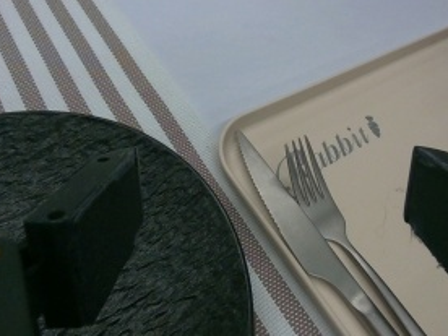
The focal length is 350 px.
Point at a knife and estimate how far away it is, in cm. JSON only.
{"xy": [317, 258], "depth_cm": 19.7}
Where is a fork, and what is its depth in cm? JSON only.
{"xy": [312, 193], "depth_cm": 22.3}
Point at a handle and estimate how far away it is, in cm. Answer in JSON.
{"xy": [404, 318], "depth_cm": 18.8}
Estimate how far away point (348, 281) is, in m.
0.193
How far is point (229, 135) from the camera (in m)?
0.231
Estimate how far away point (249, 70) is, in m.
0.284
